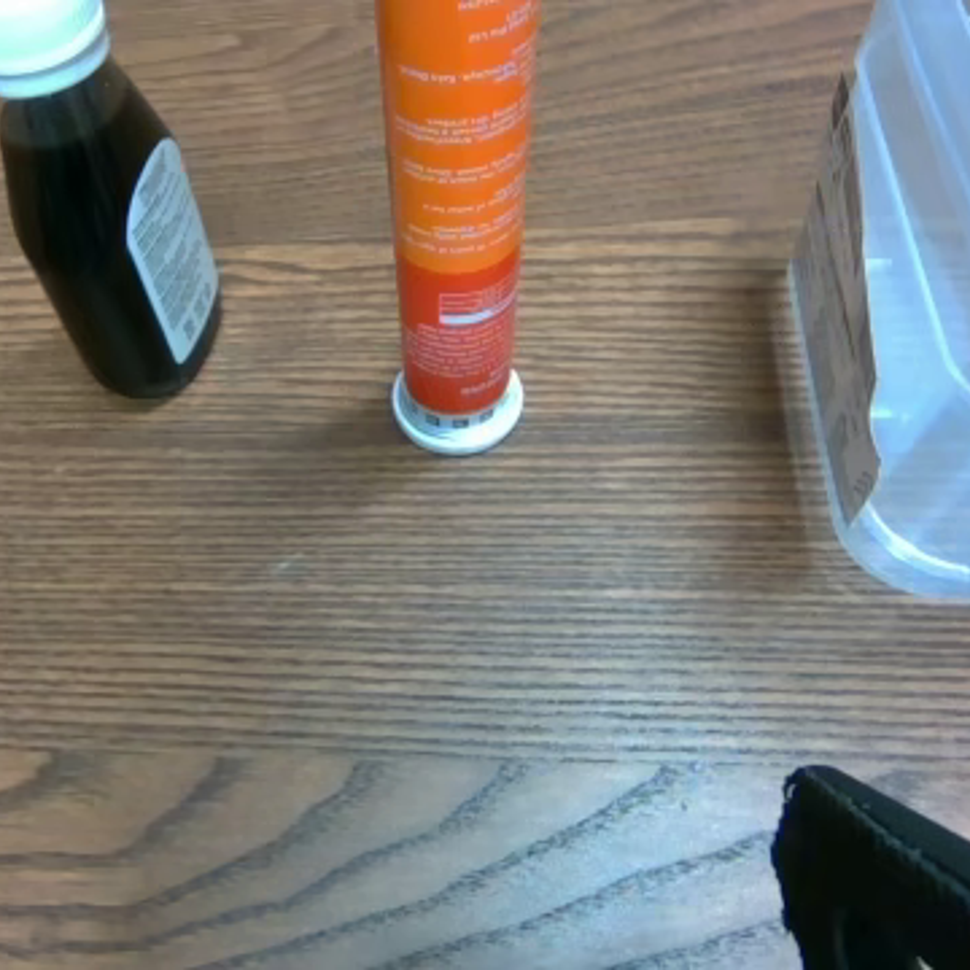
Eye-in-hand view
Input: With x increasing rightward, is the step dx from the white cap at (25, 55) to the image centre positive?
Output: yes
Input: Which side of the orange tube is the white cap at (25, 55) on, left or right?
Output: left
